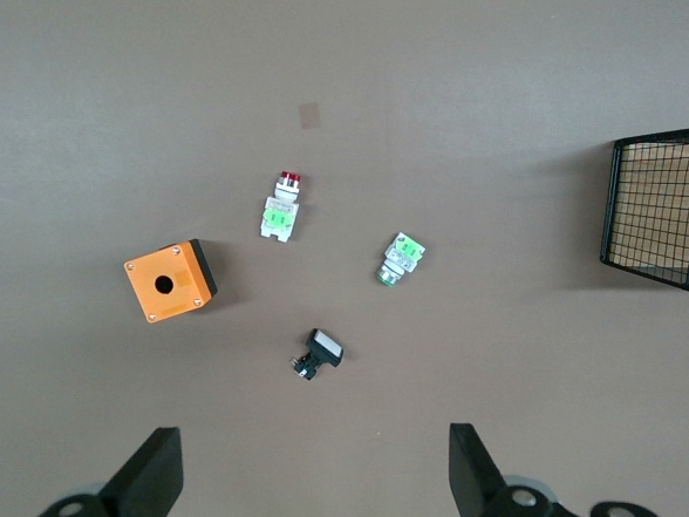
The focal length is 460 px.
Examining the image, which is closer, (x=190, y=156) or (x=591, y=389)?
(x=190, y=156)

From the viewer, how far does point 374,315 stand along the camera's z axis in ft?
1.961

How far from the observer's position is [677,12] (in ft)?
1.755

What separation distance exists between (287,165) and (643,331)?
1.706 feet

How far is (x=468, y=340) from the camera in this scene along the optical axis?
1.982 feet

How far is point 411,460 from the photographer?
0.635 m

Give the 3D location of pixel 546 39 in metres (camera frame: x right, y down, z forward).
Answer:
(0.241, -0.261, 0.539)

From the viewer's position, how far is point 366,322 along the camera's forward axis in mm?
600

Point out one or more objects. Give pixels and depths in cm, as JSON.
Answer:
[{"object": "red button", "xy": [280, 208], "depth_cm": 54.8}]

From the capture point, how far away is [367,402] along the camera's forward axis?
0.619 meters

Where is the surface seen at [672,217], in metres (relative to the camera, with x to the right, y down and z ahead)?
(0.364, -0.046, 0.498)

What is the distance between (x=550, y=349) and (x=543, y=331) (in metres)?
0.029

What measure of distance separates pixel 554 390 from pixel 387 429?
237mm

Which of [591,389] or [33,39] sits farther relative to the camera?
[591,389]

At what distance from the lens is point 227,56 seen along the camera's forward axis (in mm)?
541

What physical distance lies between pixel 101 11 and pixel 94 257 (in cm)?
29.5

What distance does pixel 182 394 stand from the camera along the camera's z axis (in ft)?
2.023
